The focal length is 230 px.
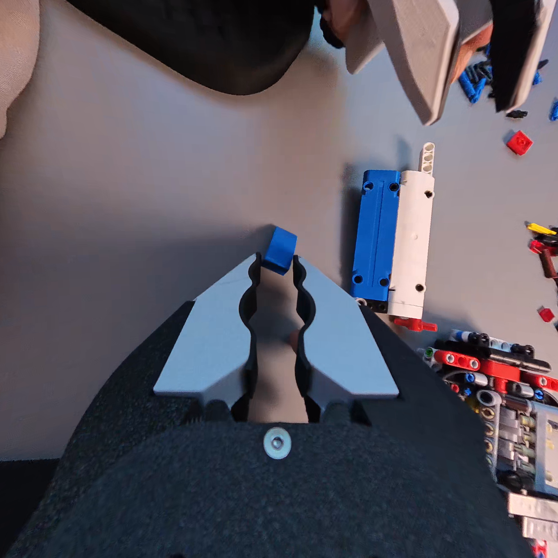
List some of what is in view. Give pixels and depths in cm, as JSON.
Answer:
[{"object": "blue-and-white panel assembly", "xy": [392, 238], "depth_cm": 15.3}, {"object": "small blue brick", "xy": [279, 254], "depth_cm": 14.8}]

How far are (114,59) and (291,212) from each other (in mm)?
159

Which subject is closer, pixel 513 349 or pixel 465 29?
pixel 465 29

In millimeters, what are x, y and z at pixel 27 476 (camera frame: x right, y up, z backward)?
(-121, -95, -113)

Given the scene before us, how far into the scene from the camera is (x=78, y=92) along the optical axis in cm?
15.3

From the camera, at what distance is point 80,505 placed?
0.042 m

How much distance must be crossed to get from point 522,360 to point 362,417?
139mm

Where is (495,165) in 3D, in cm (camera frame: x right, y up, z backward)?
(18.4, 9.6, -19.8)

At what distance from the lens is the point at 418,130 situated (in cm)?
19.1

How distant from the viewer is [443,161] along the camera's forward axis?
7.50 inches

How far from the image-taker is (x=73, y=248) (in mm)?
140

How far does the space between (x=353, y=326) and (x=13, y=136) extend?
0.731 feet

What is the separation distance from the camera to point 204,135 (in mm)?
162

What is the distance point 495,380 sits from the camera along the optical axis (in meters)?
0.141

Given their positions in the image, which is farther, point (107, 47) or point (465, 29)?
point (107, 47)

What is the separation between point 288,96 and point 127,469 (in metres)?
0.222

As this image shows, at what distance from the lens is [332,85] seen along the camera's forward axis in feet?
0.606
